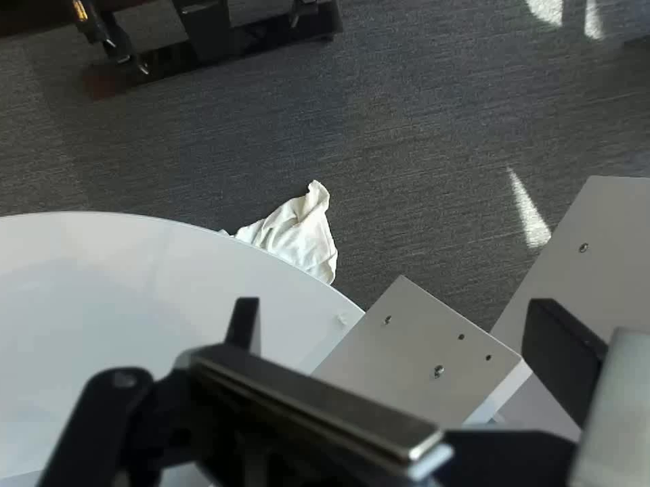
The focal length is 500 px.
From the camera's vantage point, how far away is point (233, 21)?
1.185 meters

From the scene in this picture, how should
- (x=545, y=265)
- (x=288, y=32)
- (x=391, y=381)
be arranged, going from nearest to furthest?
(x=391, y=381)
(x=545, y=265)
(x=288, y=32)

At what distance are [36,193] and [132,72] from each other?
0.391 meters

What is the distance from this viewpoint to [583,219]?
51.3cm

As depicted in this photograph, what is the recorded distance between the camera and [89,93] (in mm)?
1206

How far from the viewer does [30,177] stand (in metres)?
1.220

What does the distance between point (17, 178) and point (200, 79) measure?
20.66 inches

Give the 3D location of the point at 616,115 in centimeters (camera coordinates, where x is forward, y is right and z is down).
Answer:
(142.6, 81.0, -35.8)

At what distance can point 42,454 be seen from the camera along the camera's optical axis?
1.837ft

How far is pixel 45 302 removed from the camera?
0.533 m

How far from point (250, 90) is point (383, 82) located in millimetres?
347

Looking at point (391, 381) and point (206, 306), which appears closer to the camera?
point (391, 381)

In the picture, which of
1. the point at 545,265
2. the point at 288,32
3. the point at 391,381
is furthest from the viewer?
the point at 288,32

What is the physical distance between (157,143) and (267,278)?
0.824 meters

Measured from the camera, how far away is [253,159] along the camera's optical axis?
4.241 feet

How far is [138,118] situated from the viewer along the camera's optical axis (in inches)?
48.55

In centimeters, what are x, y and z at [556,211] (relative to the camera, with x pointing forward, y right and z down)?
(145.4, 66.1, -9.2)

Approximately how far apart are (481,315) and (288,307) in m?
1.033

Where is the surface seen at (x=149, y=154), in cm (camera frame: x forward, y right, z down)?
(125.2, -44.8, -22.8)

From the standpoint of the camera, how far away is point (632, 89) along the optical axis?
141.7 cm

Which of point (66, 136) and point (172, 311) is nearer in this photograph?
point (172, 311)

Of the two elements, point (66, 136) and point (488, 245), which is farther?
point (488, 245)

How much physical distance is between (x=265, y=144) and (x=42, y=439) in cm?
89.5
